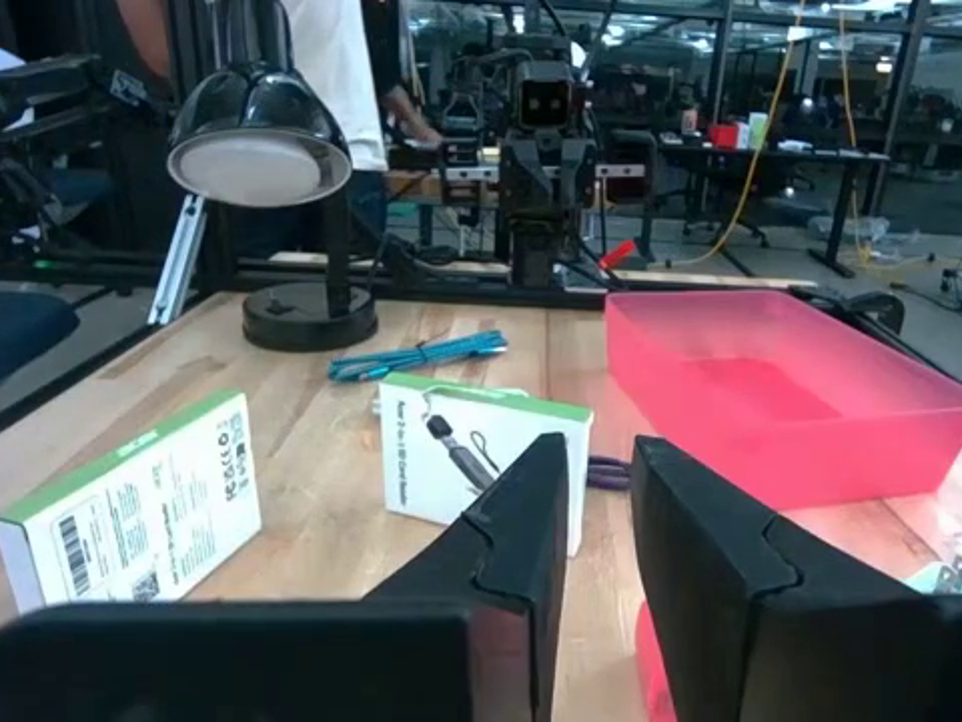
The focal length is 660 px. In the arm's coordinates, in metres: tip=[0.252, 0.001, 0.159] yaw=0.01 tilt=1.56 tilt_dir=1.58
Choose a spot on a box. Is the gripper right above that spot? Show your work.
Box: at (119, 534)
Going straight down, the gripper lands: below the image
Gap right in the image ≈ -0.187 m
Gap up in the image ≈ 0.131 m
Image right, in the arm's axes = (cos(yaw), sin(yaw)) = (cos(0.01), sin(0.01)) = (1.000, 0.010)
Image up, in the arm's axes = (-sin(yaw), cos(yaw)) = (-0.010, 1.000)
Move = gap right * image right + gap up * image up = -0.187 * (1.000, 0.010) + 0.131 * (-0.010, 1.000) = (-0.188, 0.129) m
Goal = tip + move = (0.252, 0.001) + (-0.188, 0.129) = (0.064, 0.130) m
Distance to move = sqrt((-0.188)^2 + 0.129^2) = 0.228 m
Lined up (within 0.02 m)? 0.228 >= 0.02, so no
